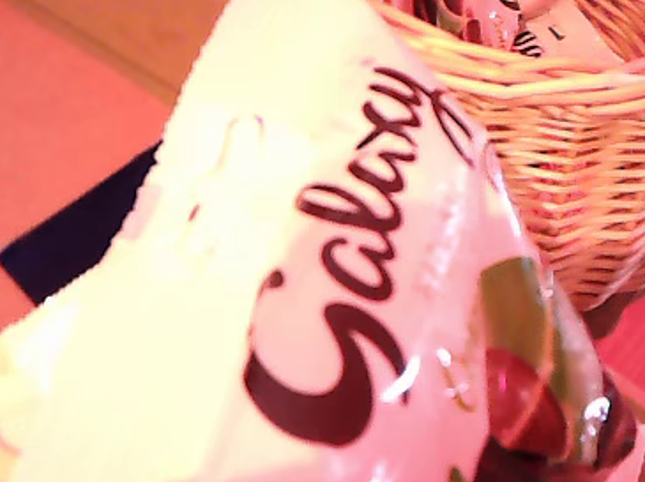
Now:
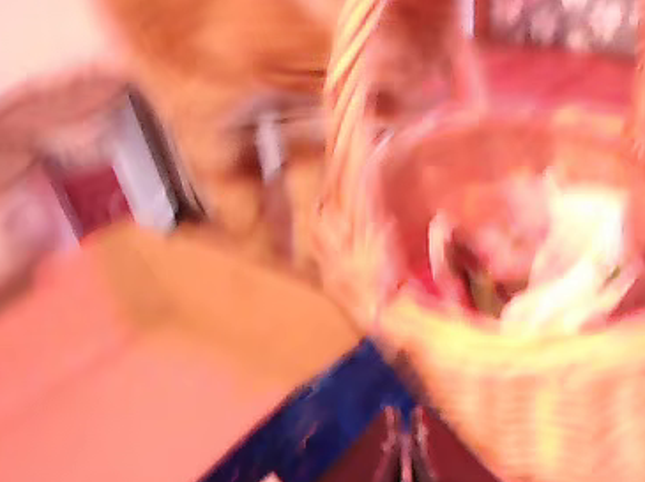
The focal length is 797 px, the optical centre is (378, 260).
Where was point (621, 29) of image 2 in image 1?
out of view
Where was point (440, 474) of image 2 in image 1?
on the gripper
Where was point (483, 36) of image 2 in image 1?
out of view
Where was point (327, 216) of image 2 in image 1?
out of view
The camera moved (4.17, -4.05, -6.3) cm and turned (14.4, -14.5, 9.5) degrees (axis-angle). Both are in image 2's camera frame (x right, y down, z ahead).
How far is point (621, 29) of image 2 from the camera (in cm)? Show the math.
Match in image 1: out of view, so can't triangulate
Depth by eye ~ 73.8 cm
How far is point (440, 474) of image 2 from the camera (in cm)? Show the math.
Match in image 1: it moves with the camera, so can't triangulate
Depth by eye ~ 10.5 cm
